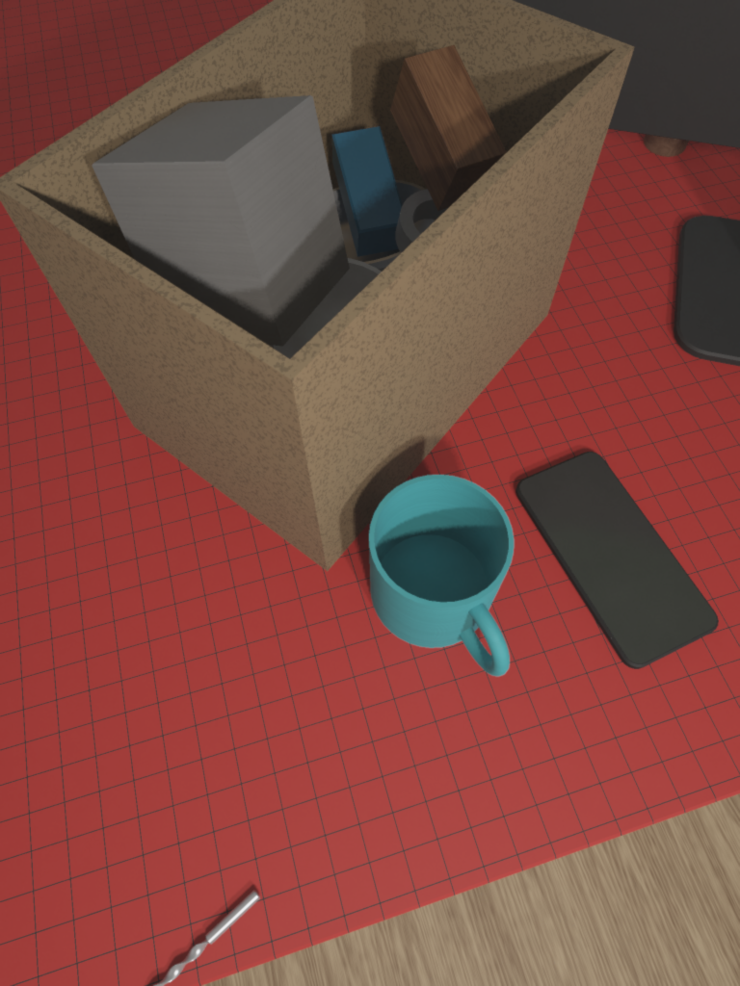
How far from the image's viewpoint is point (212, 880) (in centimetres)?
38.0

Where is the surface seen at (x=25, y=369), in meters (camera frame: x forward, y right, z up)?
(0.553, -0.288, 0.104)

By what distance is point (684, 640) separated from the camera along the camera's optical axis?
1.423ft

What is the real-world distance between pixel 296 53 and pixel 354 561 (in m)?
0.343

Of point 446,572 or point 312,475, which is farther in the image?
point 446,572

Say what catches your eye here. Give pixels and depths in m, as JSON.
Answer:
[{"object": "mug", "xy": [441, 562], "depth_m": 0.465}, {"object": "box", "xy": [233, 209], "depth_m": 0.315}]

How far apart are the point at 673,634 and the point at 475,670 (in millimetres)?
133

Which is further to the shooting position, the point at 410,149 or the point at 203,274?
the point at 410,149

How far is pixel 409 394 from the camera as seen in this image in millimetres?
400

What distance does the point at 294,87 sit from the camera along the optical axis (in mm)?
451

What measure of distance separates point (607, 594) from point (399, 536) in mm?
146

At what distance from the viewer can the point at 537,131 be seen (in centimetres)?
34.6

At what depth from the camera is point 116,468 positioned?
508 mm

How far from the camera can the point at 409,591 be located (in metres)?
0.456

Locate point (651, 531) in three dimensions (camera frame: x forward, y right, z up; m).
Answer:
(0.470, 0.200, -0.028)

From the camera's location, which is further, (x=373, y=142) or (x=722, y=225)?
(x=722, y=225)

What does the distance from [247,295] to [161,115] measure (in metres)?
0.127

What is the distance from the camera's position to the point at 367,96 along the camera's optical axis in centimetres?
51.8
